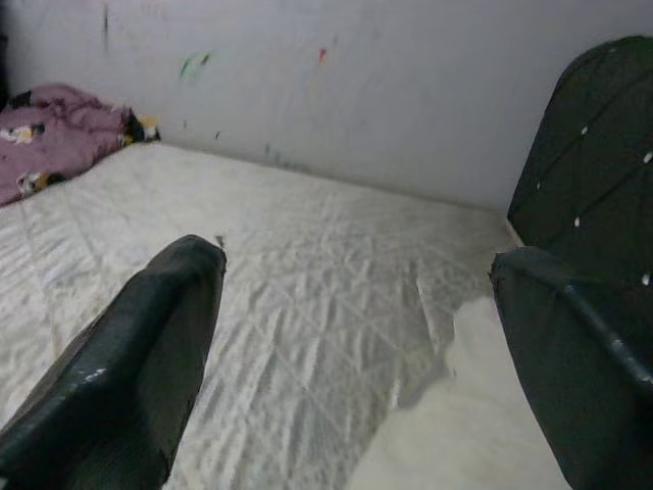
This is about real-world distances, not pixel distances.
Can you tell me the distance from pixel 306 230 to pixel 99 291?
0.497 meters

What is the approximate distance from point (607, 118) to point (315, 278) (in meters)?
0.724

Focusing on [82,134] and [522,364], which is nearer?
[522,364]

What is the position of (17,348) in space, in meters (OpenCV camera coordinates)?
(-0.439, 0.153, 0.597)

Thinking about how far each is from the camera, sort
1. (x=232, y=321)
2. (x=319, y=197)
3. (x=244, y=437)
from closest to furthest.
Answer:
(x=244, y=437)
(x=232, y=321)
(x=319, y=197)

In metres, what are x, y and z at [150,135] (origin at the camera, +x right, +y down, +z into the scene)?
(-0.618, -0.374, 1.471)

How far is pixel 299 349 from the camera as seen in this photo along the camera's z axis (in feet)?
2.245

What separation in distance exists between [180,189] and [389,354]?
2.508 ft

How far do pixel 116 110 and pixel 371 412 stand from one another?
129.8 cm

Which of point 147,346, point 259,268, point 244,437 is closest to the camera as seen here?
point 147,346

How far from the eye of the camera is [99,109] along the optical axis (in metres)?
1.427

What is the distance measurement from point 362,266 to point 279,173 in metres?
0.587

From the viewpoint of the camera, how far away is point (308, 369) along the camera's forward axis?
2.130 feet

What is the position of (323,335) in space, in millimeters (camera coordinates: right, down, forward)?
(-3, 163, 725)

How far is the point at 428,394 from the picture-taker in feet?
1.583

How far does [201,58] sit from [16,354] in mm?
1087

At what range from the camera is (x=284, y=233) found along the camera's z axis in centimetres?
103.0

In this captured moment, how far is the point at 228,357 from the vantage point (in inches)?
25.32

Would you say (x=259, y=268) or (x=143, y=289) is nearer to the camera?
(x=143, y=289)

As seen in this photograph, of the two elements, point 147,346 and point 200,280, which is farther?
point 200,280

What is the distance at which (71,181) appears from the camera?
1111 mm

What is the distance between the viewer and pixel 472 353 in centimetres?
57.8

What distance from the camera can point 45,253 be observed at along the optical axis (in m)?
0.806
